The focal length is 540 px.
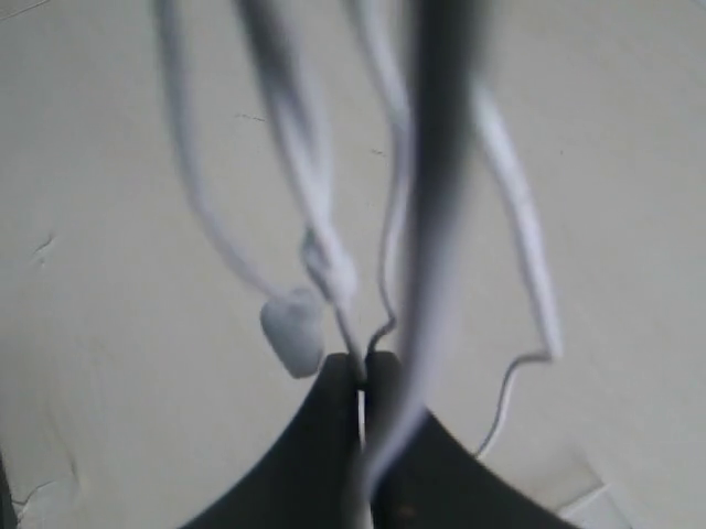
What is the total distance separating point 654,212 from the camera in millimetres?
419

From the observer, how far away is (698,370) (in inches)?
14.35

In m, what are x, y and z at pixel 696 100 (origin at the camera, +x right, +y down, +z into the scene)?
(0.294, -0.122, 0.467)

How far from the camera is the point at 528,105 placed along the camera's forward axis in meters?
0.473

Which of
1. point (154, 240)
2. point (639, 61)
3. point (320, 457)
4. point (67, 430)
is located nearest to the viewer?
point (320, 457)

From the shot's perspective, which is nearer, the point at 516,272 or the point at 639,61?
the point at 516,272

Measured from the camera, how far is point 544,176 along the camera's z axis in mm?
438

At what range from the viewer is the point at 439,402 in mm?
361

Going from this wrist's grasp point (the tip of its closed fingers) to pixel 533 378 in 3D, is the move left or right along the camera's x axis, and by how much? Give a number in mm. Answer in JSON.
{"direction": "right", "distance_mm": 120}

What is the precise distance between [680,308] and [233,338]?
12.38 inches

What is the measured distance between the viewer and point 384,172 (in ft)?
1.463

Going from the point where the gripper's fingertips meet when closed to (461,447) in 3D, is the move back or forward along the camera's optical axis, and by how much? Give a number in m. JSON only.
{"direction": "back", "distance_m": 0.040}

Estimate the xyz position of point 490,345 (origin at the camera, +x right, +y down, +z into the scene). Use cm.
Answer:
(9.6, 7.1, 37.7)

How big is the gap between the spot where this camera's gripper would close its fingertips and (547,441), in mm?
274

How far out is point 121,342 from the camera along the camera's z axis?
15.33 inches

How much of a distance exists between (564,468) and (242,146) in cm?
34.1

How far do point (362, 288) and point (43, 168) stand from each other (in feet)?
0.957

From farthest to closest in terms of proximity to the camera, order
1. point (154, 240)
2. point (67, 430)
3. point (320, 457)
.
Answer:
point (154, 240), point (67, 430), point (320, 457)

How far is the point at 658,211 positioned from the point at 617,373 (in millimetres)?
136

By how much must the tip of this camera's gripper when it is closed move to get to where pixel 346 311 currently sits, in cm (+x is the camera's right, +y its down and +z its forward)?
(-0.5, 1.6, 27.4)

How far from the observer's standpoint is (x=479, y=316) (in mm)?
386

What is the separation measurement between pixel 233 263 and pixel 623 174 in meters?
0.315

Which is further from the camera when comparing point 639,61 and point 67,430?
point 639,61

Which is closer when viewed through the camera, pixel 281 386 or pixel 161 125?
pixel 281 386

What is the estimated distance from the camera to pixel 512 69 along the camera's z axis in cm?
49.2

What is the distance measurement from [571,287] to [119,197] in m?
0.358

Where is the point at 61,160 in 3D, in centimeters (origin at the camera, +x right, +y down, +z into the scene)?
(-24.7, -7.1, 46.6)
